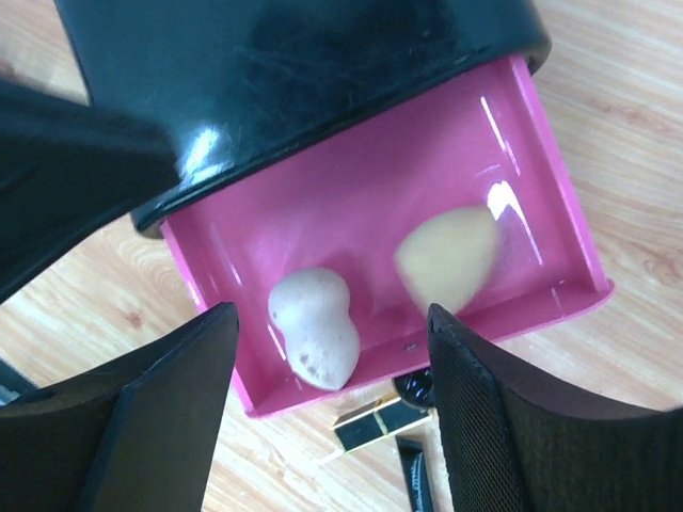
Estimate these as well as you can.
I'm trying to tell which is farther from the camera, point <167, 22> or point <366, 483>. Point <366, 483>.
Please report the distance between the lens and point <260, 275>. 24.2 cm.
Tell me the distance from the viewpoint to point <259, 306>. 24.1 cm.
